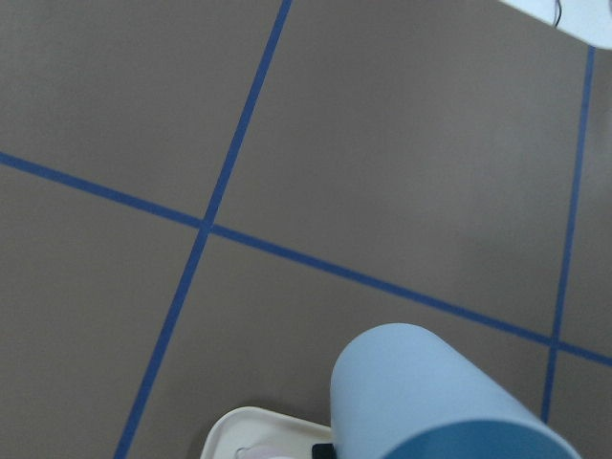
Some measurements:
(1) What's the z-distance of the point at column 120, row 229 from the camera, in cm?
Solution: 40.9 cm
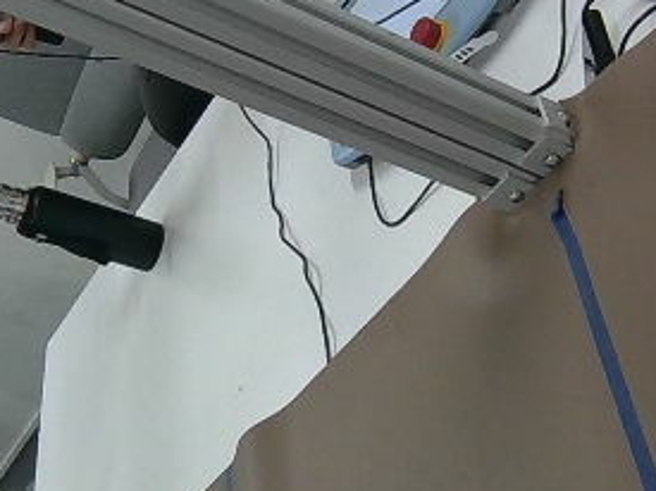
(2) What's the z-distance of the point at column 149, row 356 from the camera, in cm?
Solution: 142.3 cm
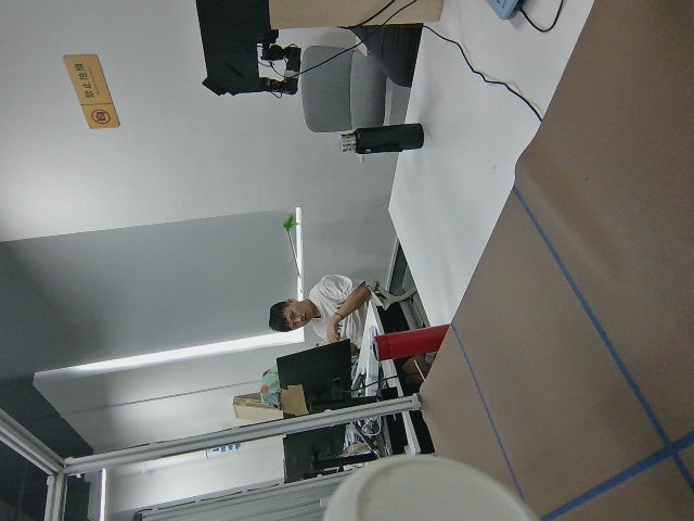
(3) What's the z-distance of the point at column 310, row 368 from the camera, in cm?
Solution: 212.5 cm
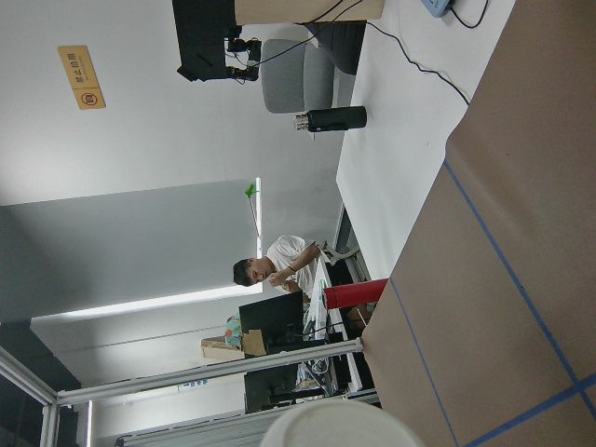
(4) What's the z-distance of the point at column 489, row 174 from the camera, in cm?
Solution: 63.7 cm
